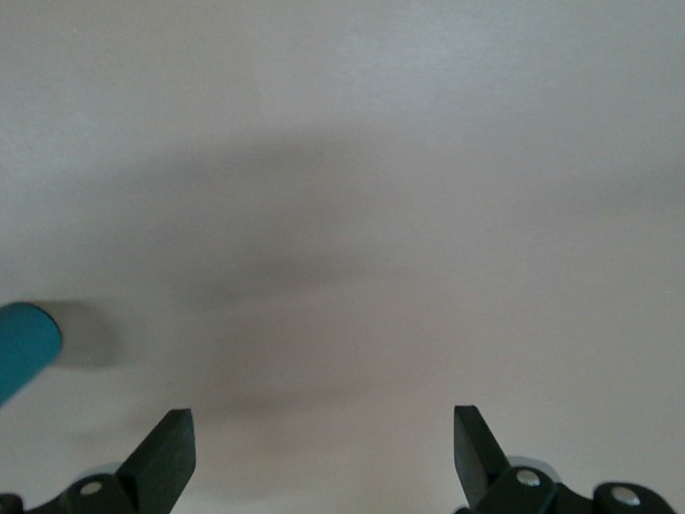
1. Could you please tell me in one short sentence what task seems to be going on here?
The gripper may be moving over a plain, pale surface, but the exact task isn't clear.
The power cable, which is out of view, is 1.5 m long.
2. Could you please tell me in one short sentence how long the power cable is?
The power cable is 1.5 m long.
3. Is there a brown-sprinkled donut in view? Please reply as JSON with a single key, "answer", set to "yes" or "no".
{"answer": "no"}
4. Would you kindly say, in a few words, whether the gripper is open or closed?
The gripper is open.
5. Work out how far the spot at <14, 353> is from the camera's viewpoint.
39.0 cm.
